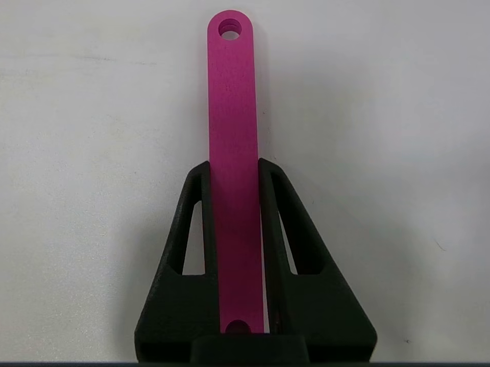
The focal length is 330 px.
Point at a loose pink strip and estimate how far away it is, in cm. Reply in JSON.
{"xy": [234, 153], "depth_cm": 11.9}
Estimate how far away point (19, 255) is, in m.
0.123
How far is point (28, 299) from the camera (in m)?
0.121
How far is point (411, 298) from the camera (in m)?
0.116
